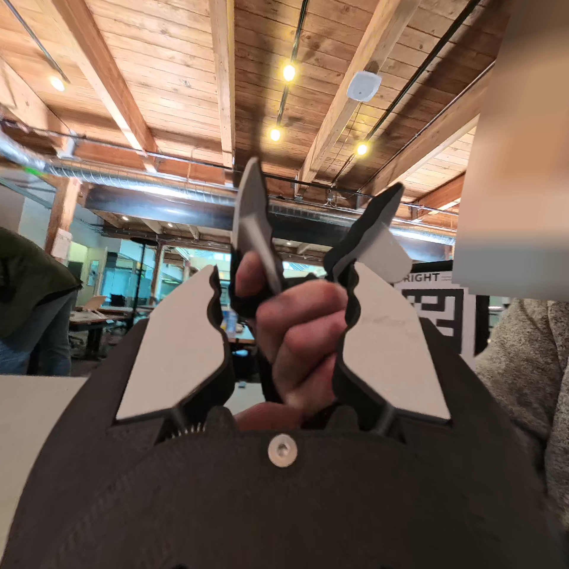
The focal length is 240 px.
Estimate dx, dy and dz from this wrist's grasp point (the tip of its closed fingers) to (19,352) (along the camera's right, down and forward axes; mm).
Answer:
(-1816, 478, 1492)

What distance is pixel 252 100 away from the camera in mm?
2802

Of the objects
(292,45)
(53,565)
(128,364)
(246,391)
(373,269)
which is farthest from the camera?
(292,45)

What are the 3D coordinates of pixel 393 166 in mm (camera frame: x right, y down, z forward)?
(1552, -1683, 3412)

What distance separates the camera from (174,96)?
2.899 metres

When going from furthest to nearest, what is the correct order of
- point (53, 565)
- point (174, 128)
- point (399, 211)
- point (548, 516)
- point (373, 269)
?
point (399, 211) > point (174, 128) > point (548, 516) > point (373, 269) > point (53, 565)

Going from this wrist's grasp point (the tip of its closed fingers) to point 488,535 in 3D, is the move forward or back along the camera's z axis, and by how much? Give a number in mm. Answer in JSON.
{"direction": "back", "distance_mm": 104}

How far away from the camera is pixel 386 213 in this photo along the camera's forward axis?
0.182m

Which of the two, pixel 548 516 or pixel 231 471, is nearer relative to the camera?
pixel 231 471

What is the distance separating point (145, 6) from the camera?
2006mm

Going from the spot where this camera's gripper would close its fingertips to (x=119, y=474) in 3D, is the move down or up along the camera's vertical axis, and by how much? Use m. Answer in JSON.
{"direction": "down", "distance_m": 0.047}

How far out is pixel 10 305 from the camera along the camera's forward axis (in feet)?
5.123

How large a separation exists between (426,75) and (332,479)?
329.0cm

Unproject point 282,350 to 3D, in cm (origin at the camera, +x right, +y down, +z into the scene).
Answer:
(-0.1, 4.0, 14.4)

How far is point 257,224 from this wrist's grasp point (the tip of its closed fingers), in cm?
3.2

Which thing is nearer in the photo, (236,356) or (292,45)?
(236,356)

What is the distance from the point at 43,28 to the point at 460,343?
13.458 ft

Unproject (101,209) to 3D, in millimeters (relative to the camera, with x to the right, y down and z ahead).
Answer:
(-3181, -1306, 4150)

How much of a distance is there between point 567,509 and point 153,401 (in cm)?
40.6

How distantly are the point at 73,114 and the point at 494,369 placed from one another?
5.121m

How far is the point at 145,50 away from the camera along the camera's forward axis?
7.786 ft

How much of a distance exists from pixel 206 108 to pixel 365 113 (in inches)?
76.92

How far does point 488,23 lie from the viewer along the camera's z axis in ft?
6.056

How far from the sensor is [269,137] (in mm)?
3348

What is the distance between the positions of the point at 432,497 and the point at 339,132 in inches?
128.90

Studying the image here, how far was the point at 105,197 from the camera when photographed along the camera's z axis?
4205mm

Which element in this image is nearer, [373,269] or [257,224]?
[257,224]
